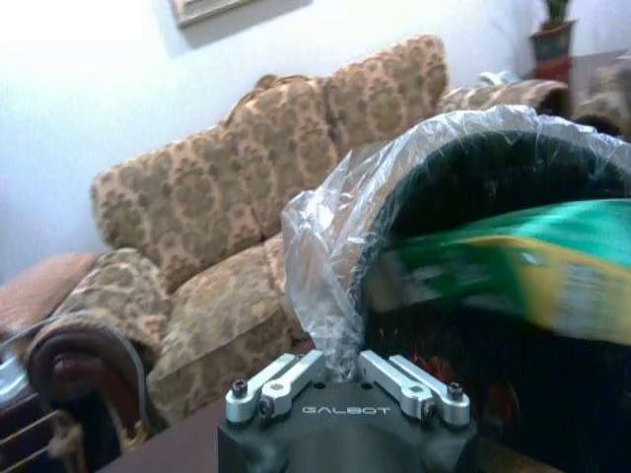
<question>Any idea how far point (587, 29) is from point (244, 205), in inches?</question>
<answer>around 116.3 in</answer>
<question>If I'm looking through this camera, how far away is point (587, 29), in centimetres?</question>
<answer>around 259.2 cm</answer>
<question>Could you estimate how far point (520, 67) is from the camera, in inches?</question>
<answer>around 98.2 in</answer>
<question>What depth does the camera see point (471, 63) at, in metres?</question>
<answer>around 2.372 m</answer>
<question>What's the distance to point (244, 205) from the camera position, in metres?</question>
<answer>around 1.753 m</answer>
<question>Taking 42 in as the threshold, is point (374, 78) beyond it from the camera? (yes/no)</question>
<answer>yes</answer>
